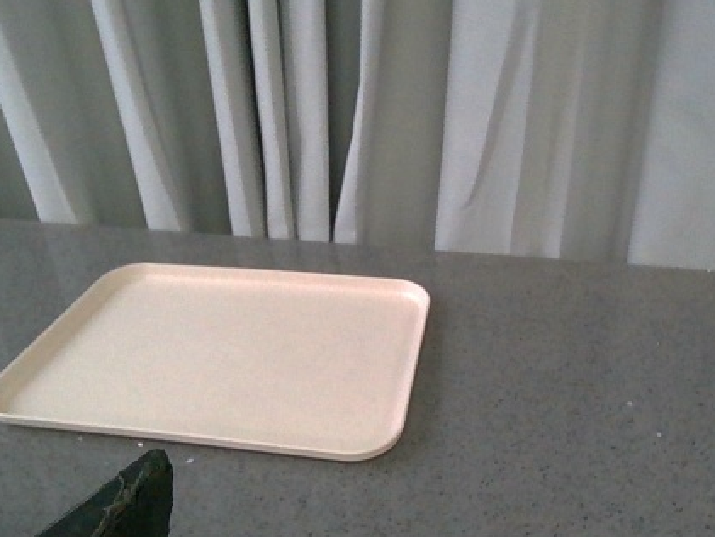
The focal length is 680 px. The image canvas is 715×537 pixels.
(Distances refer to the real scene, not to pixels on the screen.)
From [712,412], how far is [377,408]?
23.8 cm

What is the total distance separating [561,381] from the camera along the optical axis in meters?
0.50

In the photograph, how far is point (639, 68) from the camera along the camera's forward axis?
57.8 centimetres

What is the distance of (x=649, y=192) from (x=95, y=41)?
0.55 meters

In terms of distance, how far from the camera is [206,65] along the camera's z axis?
0.67m

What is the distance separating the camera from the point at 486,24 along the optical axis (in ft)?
1.80

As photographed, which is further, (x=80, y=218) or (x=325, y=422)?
(x=80, y=218)

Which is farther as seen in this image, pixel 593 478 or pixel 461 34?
pixel 461 34

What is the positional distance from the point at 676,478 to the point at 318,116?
432mm

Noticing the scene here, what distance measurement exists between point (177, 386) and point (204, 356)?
42 mm

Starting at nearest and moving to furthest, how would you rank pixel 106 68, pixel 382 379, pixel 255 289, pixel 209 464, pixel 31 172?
1. pixel 209 464
2. pixel 382 379
3. pixel 255 289
4. pixel 106 68
5. pixel 31 172

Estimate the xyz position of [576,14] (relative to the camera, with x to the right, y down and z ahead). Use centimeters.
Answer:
(17.6, -20.3, 54.7)

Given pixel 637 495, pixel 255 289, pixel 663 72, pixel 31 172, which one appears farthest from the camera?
pixel 31 172

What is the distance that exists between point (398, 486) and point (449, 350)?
0.503 feet

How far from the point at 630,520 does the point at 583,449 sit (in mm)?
63

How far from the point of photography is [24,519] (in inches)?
15.93

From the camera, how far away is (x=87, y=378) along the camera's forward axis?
0.53 metres

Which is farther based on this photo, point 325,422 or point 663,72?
point 663,72

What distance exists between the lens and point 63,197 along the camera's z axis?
30.30 inches

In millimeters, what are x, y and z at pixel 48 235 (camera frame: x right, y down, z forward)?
(-339, -35, 768)

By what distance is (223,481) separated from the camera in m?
0.42

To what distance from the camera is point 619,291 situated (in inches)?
24.31

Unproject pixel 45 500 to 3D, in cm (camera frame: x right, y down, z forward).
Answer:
(-19.2, 14.3, 41.6)
